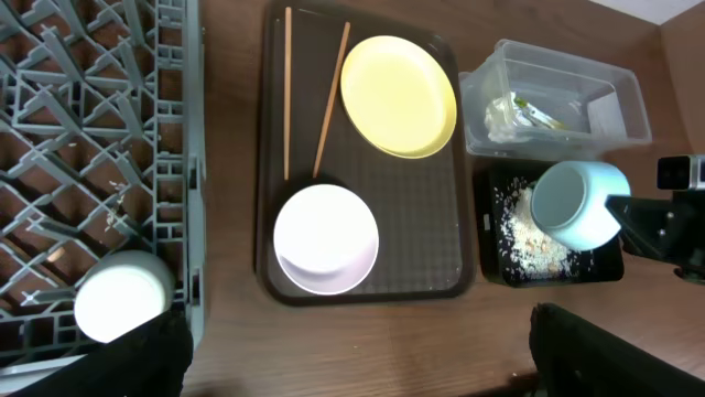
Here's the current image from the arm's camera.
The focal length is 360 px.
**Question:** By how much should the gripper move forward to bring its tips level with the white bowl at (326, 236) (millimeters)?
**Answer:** approximately 296 mm

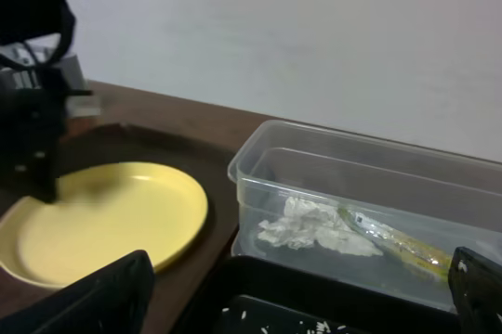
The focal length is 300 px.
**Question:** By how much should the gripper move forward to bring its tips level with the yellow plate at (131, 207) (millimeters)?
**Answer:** approximately 216 mm

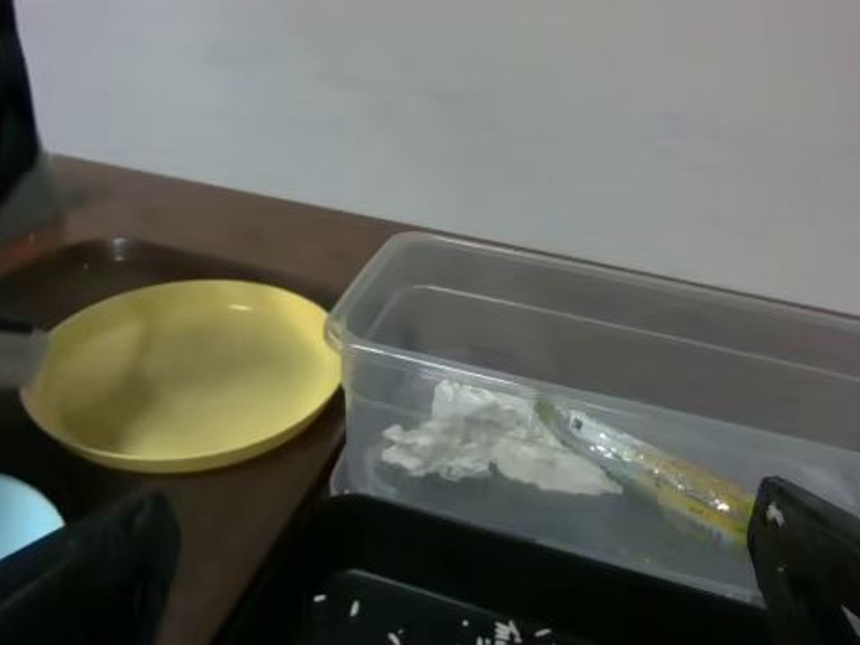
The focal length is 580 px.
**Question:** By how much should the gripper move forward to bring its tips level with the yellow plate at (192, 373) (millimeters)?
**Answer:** approximately 247 mm

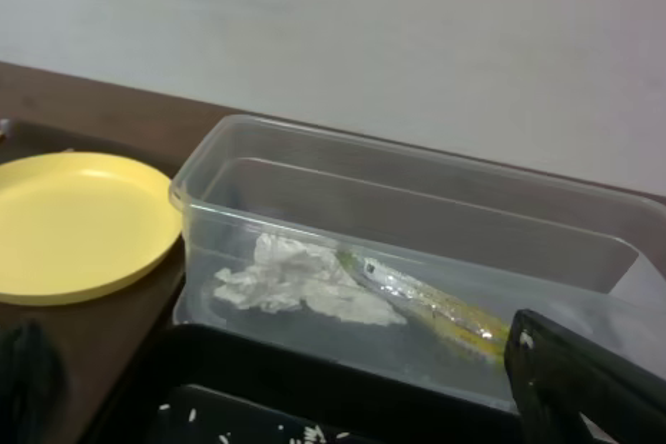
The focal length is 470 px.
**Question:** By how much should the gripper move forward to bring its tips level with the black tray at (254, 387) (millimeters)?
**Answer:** approximately 116 mm

